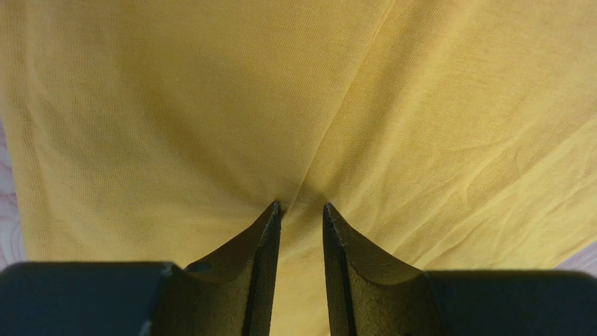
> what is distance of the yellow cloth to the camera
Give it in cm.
14 centimeters.
